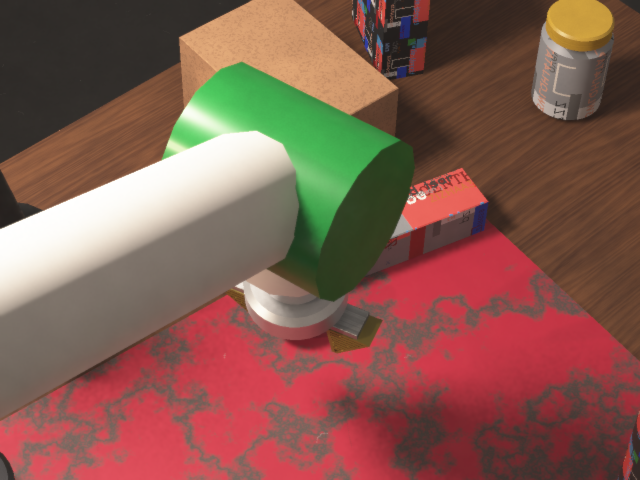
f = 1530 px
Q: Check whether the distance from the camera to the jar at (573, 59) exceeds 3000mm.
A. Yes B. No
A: B
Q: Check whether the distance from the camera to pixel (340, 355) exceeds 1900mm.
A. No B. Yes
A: A
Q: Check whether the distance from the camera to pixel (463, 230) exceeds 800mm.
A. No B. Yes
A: B
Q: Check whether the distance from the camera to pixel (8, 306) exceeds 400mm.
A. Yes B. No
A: A
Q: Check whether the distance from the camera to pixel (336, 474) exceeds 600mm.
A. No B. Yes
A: B
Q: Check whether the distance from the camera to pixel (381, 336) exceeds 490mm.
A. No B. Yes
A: B
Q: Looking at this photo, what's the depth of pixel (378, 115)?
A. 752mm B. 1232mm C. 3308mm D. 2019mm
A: B
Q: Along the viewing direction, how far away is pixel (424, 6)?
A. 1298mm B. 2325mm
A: A
